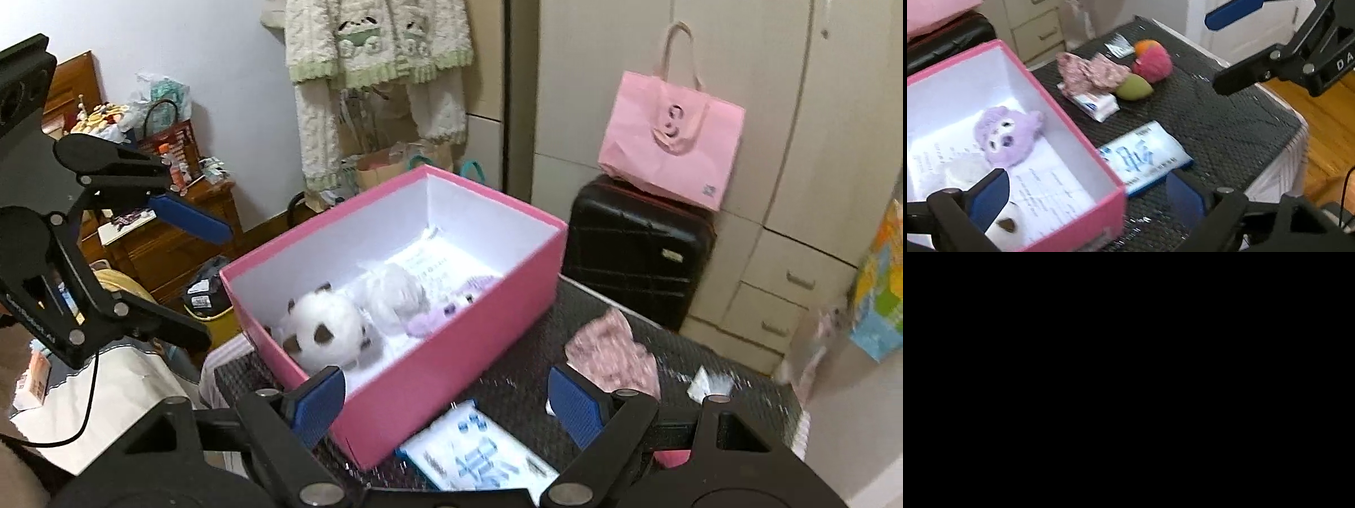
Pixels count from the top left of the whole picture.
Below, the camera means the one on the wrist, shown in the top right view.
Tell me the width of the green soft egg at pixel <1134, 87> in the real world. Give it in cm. Roughly 3.9 centimeters.
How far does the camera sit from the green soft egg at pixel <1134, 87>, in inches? Somewhere near 18.0 inches.
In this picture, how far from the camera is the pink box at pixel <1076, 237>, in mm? Around 250 millimeters.
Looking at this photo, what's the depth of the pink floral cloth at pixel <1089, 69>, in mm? It's roughly 450 millimeters from the lens.
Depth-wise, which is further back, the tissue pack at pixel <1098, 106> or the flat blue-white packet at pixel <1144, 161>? The tissue pack, I'd say.
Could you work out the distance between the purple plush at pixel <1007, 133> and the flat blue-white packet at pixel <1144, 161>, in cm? About 17.3 centimeters apart.
